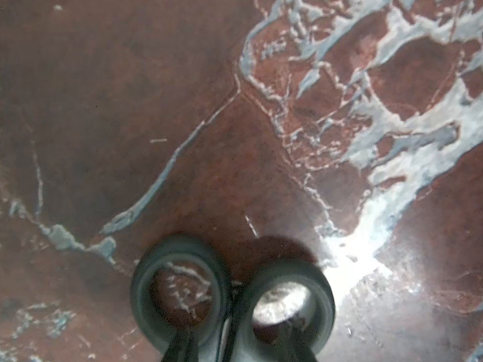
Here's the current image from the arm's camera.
* **distance from camera to the scissors:** 10 cm
* **Tool tip up/down in camera frame to the scissors:** Down
